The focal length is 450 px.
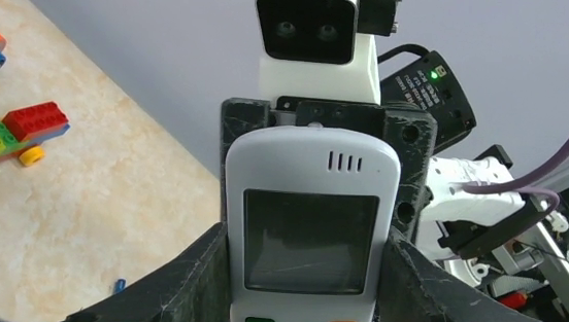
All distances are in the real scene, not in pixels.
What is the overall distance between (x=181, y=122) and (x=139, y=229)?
263 mm

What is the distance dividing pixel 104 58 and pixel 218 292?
0.78 metres

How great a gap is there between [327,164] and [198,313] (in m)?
0.05

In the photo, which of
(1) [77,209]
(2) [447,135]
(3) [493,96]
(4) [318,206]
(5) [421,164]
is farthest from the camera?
(3) [493,96]

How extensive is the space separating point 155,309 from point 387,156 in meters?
0.07

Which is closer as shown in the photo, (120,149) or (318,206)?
(318,206)

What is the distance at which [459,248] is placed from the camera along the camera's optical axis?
523mm

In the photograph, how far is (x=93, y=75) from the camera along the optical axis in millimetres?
754

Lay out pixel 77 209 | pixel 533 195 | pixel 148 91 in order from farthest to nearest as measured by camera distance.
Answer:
pixel 148 91, pixel 77 209, pixel 533 195

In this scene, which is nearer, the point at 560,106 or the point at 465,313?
the point at 465,313

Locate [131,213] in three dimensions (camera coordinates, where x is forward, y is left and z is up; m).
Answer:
(0.649, 0.220, -0.076)

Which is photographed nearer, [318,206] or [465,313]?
[465,313]

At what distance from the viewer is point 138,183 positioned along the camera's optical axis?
0.69 meters

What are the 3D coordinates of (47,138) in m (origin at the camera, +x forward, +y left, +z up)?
(0.566, 0.294, 0.028)

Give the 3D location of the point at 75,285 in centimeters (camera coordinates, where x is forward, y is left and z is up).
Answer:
(52.5, 24.5, -14.7)

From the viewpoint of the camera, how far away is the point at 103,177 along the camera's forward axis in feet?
2.12

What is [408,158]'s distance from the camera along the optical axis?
17.9 cm

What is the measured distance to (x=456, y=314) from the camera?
2.99 inches

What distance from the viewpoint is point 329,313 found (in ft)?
0.45

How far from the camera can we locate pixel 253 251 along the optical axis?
5.12 inches

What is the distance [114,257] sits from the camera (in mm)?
586

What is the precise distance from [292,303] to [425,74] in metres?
0.20

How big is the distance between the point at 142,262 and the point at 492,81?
623mm
